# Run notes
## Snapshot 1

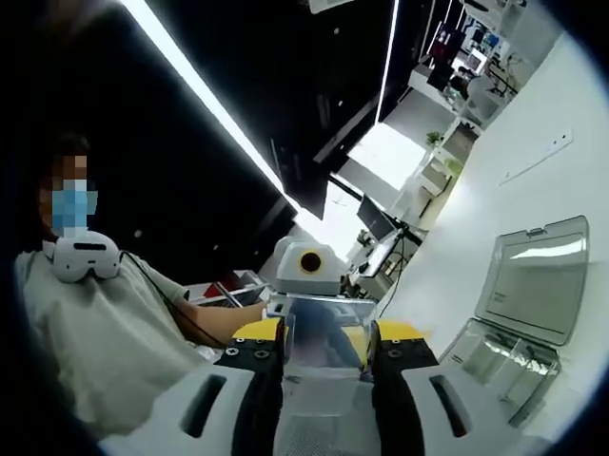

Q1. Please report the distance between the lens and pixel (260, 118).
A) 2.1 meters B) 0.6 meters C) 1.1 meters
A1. A

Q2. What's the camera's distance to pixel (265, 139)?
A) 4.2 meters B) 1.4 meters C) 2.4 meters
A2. C

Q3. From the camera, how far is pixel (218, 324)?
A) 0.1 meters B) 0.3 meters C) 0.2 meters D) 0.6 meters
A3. B

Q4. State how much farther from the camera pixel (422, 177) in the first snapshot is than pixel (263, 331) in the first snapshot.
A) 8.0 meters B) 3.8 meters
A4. B

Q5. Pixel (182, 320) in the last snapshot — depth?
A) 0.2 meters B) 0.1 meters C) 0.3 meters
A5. C

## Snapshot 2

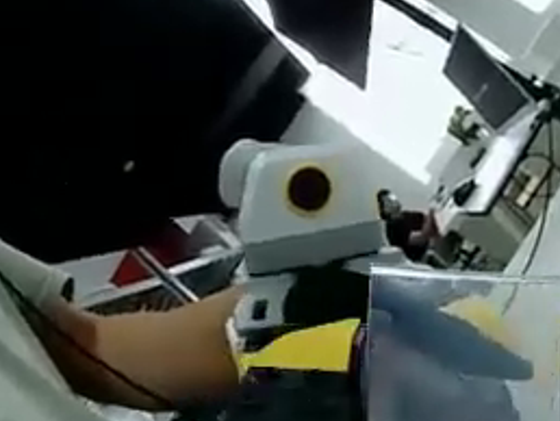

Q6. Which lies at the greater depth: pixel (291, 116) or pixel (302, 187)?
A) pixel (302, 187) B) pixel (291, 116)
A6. B

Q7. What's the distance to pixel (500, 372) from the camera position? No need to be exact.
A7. 0.1 meters

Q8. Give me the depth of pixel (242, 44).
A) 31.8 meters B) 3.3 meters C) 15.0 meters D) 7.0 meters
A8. B

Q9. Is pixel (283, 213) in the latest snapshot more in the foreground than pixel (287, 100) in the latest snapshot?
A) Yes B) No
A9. A

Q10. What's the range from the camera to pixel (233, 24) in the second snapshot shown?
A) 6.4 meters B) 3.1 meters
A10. B

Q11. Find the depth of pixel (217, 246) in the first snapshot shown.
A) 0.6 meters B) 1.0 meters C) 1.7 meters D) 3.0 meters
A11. D

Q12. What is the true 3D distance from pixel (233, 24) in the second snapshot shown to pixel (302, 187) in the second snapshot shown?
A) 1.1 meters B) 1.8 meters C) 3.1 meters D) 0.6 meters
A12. C

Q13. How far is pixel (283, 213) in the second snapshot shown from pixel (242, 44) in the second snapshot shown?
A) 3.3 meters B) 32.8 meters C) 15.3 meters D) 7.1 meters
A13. A

